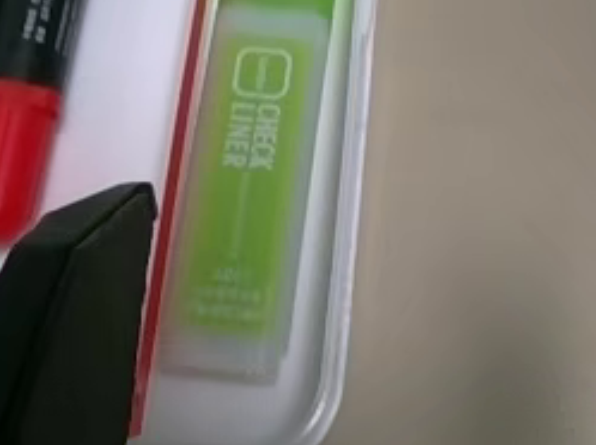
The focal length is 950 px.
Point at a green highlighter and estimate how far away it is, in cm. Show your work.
Position in the image: (233, 285)
Edge pixels: (197, 121), (315, 139)
Apparent size = √((315 - 197)² + (139 - 121)²) = 119 px
Actual size ≈ 2.5 cm
Depth = focal length · actual size / apparent size = 950 · 2.5 / 119 = 20.0 cm
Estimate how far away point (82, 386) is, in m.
0.096
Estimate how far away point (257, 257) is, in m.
0.187
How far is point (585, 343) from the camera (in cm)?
19.3
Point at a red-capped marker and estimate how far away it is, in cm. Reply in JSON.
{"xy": [13, 113], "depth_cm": 19.5}
